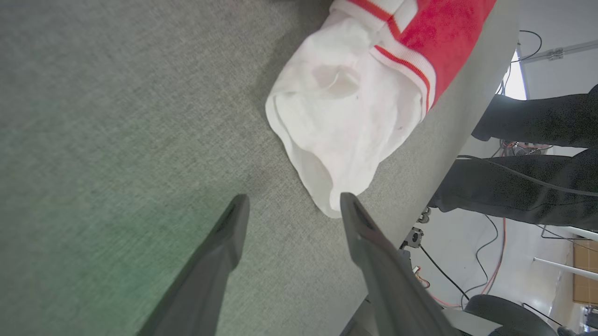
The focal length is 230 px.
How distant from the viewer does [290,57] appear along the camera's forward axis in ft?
0.416

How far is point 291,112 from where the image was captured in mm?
129

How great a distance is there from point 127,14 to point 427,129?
0.740 feet

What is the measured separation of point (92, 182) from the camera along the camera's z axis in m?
0.088

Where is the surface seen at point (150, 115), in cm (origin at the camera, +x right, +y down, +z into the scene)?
(-6.2, -1.9, 9.6)

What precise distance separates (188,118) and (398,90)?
14.4cm

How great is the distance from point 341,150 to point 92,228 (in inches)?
5.11

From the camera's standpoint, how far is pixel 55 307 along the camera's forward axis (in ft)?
0.278

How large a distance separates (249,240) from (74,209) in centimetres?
7.6

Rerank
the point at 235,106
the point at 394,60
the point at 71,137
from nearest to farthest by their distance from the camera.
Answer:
1. the point at 71,137
2. the point at 235,106
3. the point at 394,60

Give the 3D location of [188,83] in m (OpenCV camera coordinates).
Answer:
(-0.049, -0.035, 0.102)

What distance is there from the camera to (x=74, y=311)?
0.290 feet

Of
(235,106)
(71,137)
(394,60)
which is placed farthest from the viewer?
(394,60)

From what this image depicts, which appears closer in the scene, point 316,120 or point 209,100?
point 209,100

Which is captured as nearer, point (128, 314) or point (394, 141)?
point (128, 314)

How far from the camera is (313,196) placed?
0.478ft

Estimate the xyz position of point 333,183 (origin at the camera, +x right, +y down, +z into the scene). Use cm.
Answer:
(2.3, 1.4, 14.6)

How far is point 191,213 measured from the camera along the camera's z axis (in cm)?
10.8

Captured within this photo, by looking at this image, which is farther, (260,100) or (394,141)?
(394,141)

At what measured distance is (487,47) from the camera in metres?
0.271

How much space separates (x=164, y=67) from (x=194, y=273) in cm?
8.4

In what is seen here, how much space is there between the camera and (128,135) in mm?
93

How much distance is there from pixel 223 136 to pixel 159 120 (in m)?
0.027
